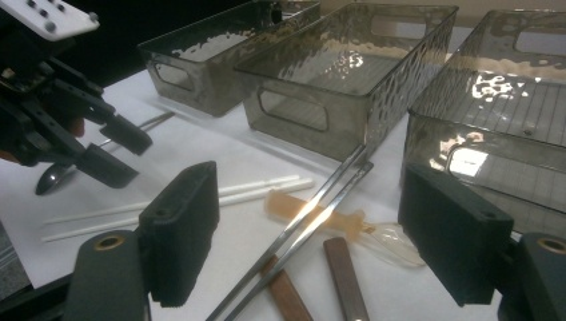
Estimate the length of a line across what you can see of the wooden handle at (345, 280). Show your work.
Physical size ≈ 1.4 cm
Edges: (335, 284), (355, 277)
Apparent size = √((355 - 335)² + (284 - 277)²) = 21 px
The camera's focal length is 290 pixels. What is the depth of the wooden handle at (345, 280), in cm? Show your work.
Depth = focal length × physical size / apparent size = 290 × 1.4 / 21 = 19.3 cm
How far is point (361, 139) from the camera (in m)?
0.256
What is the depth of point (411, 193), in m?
0.093
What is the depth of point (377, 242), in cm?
21.4
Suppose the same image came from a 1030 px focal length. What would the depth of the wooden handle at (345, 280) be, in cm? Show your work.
Depth = focal length × physical size / apparent size = 1030 × 1.4 / 21 = 68.7 cm
